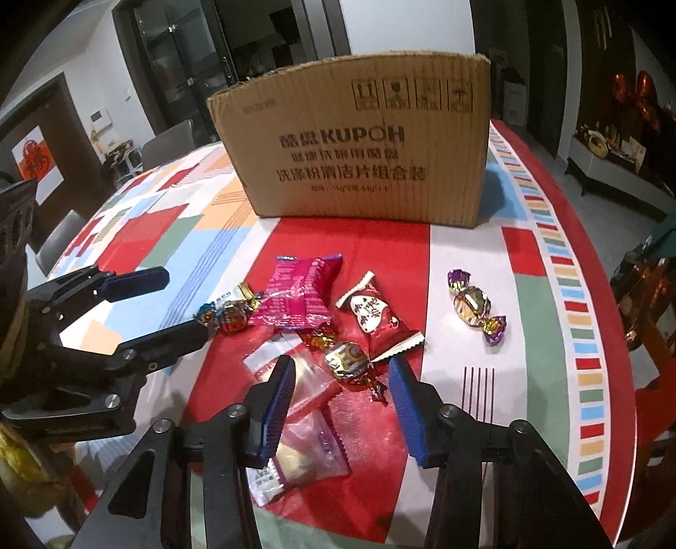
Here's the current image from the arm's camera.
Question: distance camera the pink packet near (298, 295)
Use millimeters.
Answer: From the lens, the pink packet near (298, 295) is about 171 mm away.

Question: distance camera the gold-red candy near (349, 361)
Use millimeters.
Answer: From the lens, the gold-red candy near (349, 361) is about 145 mm away.

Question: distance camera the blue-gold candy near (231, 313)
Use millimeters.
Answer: From the lens, the blue-gold candy near (231, 313) is about 180 mm away.

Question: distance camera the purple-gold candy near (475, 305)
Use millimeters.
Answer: From the lens, the purple-gold candy near (475, 305) is about 148 mm away.

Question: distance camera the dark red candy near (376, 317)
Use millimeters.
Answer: From the lens, the dark red candy near (376, 317) is about 156 mm away.

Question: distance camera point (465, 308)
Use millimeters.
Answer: From the lens, point (465, 308) is about 155 mm away.

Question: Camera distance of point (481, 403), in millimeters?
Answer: The camera is separated from point (481, 403) by 126 mm.

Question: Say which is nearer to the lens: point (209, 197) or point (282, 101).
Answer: In the depth comparison of point (209, 197) and point (282, 101), the closer one is point (282, 101).

